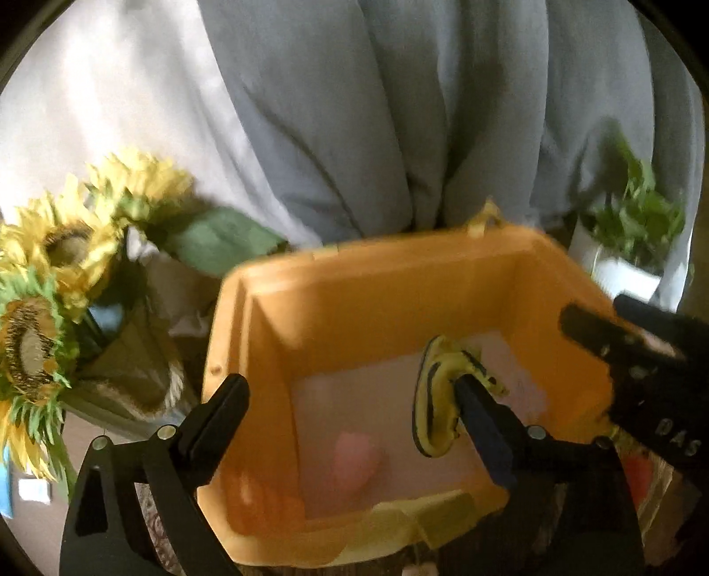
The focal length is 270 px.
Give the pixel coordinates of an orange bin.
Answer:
(275,355)

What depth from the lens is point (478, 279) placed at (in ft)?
0.789

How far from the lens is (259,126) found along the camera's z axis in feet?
0.806

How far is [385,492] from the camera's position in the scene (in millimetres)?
187

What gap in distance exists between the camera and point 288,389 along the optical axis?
25.6 centimetres

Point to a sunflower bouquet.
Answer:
[53, 275]

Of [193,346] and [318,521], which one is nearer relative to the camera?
[318,521]

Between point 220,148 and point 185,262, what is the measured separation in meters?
0.135

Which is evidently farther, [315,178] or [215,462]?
[315,178]

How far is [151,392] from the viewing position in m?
0.163

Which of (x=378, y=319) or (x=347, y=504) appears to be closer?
(x=347, y=504)

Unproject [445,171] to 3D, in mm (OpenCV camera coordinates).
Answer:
(104, -144, 265)

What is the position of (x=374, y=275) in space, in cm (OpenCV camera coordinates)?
(1.8, -2.0, 21.3)

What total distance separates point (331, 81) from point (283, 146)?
4.40 inches

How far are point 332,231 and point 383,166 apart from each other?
0.451 feet

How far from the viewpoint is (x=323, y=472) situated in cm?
20.3

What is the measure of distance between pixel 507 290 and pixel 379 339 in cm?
15.0

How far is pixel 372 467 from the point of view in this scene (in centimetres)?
20.0

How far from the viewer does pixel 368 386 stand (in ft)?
0.881

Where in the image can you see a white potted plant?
(629,248)
